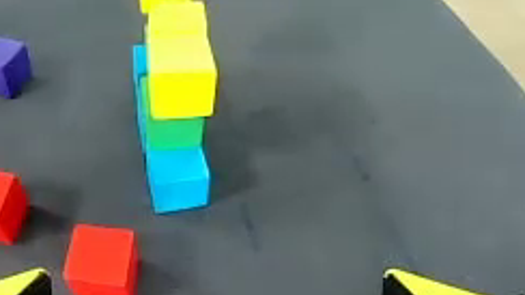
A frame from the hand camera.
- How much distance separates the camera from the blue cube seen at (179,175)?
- 239 millimetres
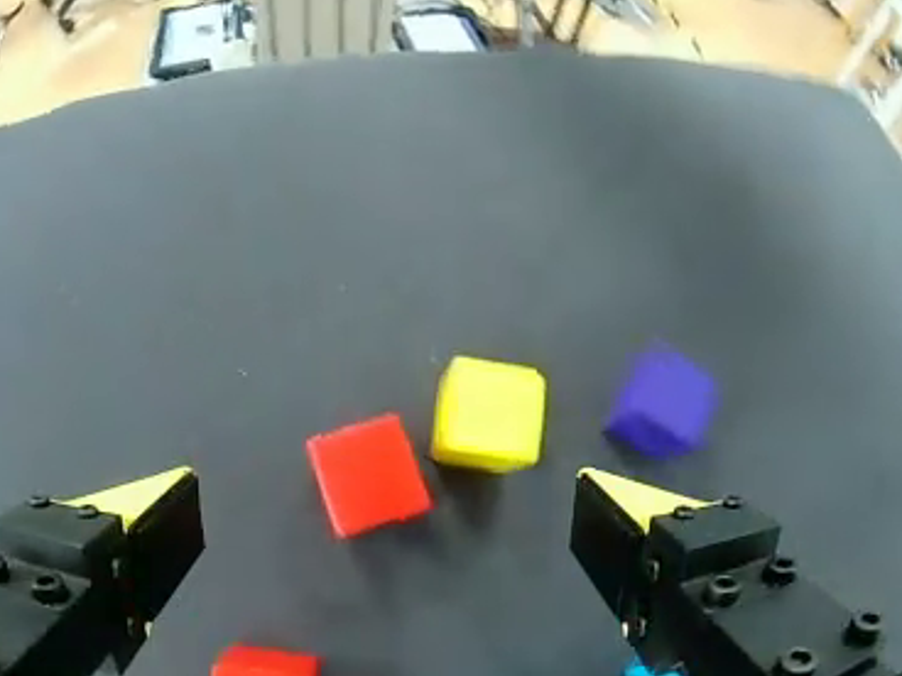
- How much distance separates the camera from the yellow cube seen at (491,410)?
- 160 millimetres
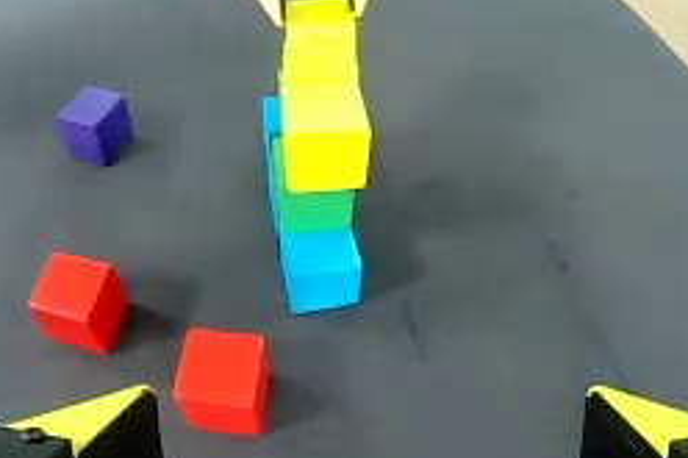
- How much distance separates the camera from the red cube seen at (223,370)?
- 198 millimetres
